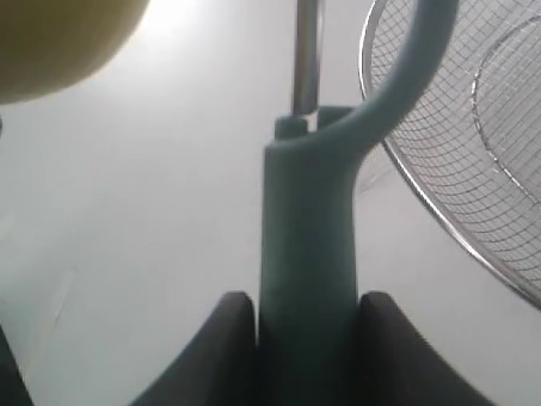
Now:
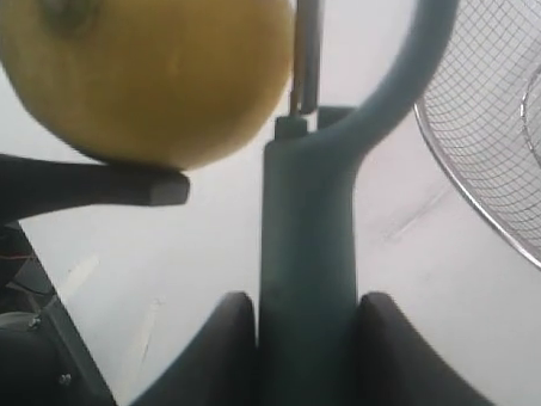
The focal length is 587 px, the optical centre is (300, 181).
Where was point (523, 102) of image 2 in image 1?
[476, 78]
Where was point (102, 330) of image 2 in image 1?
[12, 294]
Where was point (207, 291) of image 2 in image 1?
[128, 260]
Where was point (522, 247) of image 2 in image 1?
[455, 231]
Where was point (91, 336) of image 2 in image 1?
[0, 299]
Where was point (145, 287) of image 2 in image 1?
[62, 250]
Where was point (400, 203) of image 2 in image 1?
hidden
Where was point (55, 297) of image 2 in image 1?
out of view
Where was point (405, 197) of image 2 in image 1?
hidden
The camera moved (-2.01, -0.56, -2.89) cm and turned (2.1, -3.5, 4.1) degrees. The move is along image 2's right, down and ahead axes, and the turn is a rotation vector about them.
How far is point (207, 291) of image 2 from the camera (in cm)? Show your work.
Match in image 1: (128, 260)
Lens distortion: small
With the camera's turn undone = (128, 260) rotated by (-2.1, 3.5, -4.1) degrees = (172, 291)
Shift in x = 172 - 207 = -35 px
Pixels from centre = 172 - 300 = -128 px
Depth = (focal length * move right - pixels from centre * move ahead) / shift = (587 * (-2.01) - (-128) * (-2.89)) / (-35) = (-1179.87 - 369.92) / (-35) = -1549.79 / (-35) = 44.3 cm
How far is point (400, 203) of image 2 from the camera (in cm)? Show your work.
Match in image 1: hidden, so can't triangulate
Depth ≈ 39.2 cm
